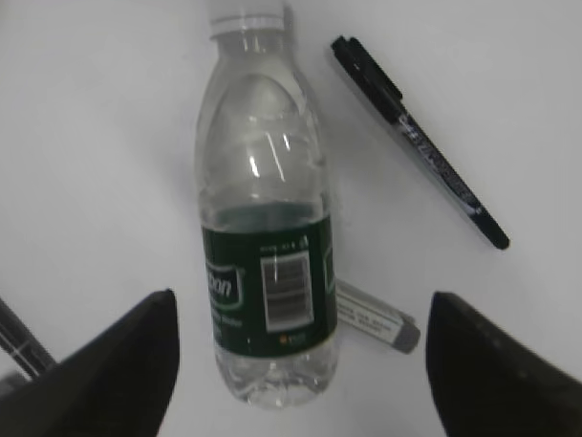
distance camera the spot at (180, 276) The spot at (180, 276) sits about 9.8 inches away.
Let me know the depth of the spot at (460, 357). Roughly 3.9 inches.
How far is the spot at (85, 240) away from the spot at (279, 126)? I get 4.9 inches.
distance camera the spot at (85, 240) The spot at (85, 240) sits about 9.5 inches away.
